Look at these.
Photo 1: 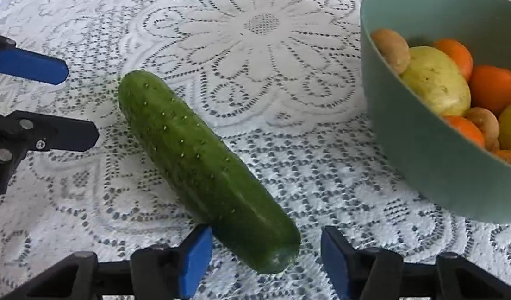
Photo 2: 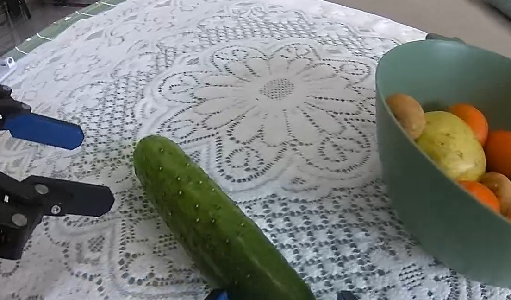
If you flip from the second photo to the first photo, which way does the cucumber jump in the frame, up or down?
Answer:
Up
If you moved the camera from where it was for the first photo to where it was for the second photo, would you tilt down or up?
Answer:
Up
